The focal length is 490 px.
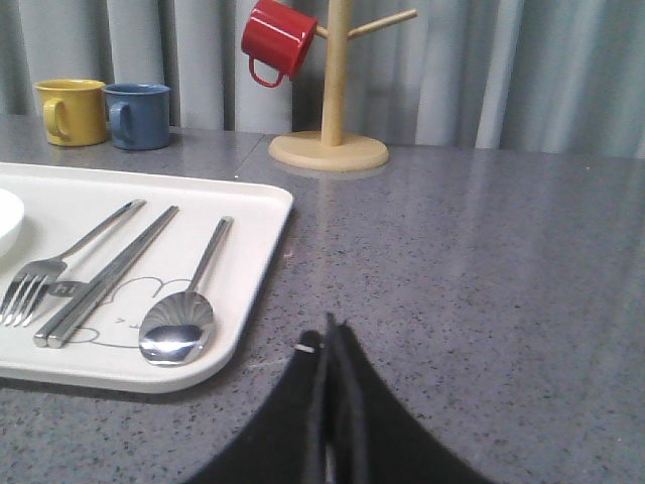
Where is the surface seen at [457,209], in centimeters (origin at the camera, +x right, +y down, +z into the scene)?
(12.9, -2.0, 46.8)

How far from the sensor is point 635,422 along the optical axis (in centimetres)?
22.7

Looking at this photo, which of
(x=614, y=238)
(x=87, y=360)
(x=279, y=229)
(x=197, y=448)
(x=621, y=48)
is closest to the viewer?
(x=197, y=448)

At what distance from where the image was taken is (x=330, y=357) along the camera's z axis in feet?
0.32

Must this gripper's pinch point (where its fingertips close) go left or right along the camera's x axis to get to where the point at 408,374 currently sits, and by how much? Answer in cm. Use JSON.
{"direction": "right", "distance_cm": 4.2}

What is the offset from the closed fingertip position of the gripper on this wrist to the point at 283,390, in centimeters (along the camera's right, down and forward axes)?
(-0.9, -0.4, -3.1)

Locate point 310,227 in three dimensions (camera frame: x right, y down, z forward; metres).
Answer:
(-0.007, -0.002, 0.409)

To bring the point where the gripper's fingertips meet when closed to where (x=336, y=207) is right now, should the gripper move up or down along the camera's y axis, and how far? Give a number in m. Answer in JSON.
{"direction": "up", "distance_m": 0.053}

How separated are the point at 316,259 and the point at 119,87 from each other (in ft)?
1.30

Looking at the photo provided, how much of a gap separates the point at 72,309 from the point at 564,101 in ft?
2.08

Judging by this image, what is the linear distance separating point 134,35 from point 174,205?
36.3 cm

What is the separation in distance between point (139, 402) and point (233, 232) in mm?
183

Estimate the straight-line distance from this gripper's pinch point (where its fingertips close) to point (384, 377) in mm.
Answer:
139

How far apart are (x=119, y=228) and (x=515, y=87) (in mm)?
537

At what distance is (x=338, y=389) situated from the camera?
0.282ft

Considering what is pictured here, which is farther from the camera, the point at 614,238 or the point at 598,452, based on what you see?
the point at 614,238

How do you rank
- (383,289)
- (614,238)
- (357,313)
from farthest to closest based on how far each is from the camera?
(614,238)
(383,289)
(357,313)

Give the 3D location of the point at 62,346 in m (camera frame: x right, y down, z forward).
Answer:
(-0.132, 0.060, 0.257)

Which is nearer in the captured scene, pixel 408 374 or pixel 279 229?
pixel 408 374

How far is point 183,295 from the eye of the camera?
27.9 centimetres

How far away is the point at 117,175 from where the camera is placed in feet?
1.54

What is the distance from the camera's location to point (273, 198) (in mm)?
448

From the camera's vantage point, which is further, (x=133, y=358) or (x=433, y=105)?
(x=433, y=105)

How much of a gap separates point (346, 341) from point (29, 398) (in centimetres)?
18.7

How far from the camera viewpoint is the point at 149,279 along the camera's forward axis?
0.32 m

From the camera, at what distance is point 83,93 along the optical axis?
57.6 centimetres

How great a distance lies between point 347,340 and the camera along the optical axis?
10.5 cm
